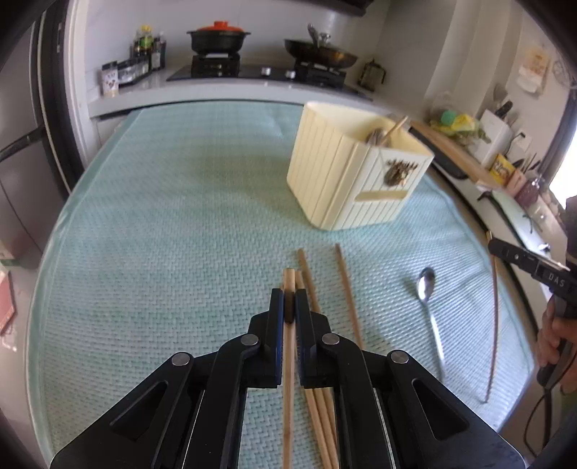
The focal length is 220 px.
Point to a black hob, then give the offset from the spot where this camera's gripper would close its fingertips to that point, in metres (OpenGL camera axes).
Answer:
[252, 71], offset (-0.129, 0.664, -0.528)

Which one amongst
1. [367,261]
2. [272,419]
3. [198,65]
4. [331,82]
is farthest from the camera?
[331,82]

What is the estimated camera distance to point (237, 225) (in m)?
0.262

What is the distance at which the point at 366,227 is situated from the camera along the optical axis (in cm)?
30.7

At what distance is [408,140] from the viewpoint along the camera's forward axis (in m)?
0.274

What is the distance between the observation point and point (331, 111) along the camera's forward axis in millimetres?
271

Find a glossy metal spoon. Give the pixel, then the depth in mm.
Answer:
(428,288), 237 mm

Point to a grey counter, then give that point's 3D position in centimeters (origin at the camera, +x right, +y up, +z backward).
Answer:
[152,86], at (-40.2, 45.6, -45.8)

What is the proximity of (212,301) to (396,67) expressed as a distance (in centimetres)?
127.6

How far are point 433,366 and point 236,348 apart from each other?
0.795 feet

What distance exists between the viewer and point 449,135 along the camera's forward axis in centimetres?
70.0

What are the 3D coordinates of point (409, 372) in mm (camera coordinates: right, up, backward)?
(41, -45, -56)

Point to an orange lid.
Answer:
(221, 27)

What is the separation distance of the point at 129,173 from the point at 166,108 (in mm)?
315

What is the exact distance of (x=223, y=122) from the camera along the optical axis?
44.2cm

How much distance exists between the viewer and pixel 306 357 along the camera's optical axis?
0.230 ft

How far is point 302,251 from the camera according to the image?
250 millimetres

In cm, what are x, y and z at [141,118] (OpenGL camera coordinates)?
(-36.7, 30.5, -41.6)

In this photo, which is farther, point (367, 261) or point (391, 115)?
point (391, 115)

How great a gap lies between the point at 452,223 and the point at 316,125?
365 mm

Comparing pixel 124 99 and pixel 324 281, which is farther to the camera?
pixel 124 99
